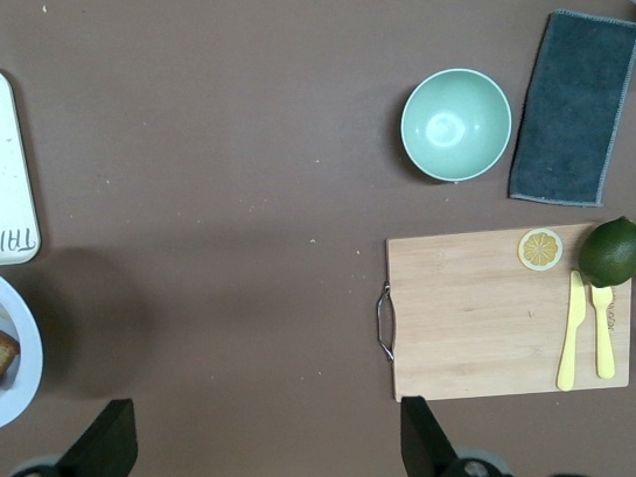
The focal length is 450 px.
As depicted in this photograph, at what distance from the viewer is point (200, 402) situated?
0.656m

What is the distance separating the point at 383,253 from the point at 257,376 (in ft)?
0.831

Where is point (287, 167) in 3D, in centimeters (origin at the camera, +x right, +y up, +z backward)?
(-4.1, 9.6, -60.8)

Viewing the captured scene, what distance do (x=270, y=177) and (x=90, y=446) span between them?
512mm

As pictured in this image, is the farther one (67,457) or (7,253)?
(7,253)

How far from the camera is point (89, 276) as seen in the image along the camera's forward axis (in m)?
0.624

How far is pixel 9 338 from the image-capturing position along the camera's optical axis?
533mm

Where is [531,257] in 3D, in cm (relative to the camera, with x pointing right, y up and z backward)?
(28.7, -2.5, -61.8)

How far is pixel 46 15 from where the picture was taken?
57.1 centimetres

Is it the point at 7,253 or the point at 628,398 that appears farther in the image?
the point at 628,398

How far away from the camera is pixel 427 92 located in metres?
0.567

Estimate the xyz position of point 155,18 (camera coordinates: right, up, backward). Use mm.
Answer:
(-211, 286, -575)

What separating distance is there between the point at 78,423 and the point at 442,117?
68.2 cm

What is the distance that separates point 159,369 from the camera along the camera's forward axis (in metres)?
0.647

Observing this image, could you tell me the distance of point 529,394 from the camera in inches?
25.88

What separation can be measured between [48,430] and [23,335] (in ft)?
0.773

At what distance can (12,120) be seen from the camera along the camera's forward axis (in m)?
0.586

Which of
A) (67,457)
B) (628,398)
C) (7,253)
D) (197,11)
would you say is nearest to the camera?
(67,457)

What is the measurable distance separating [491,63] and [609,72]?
15.0cm

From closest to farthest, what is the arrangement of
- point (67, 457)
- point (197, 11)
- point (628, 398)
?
point (67, 457), point (197, 11), point (628, 398)

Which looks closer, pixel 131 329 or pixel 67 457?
pixel 67 457

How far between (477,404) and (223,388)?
370 mm

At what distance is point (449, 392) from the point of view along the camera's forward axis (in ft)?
2.128
